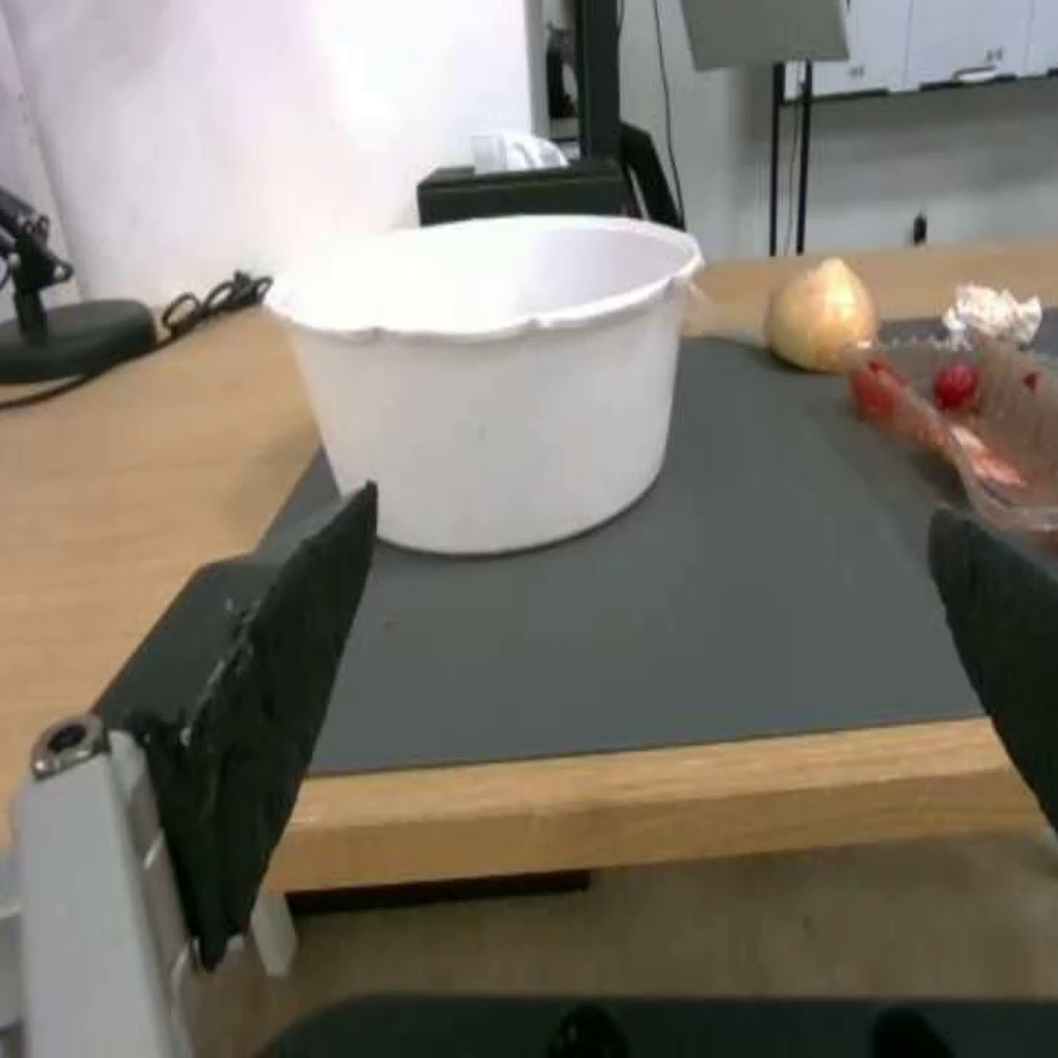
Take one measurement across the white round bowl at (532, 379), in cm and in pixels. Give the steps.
Real span ≈ 17.6 cm
Endpoints: (313, 411), (675, 359)
Apparent span = √((675 - 313)² + (411 - 359)²) = 366 px
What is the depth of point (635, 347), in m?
0.33
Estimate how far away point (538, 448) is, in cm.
32.1
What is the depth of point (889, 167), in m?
3.00
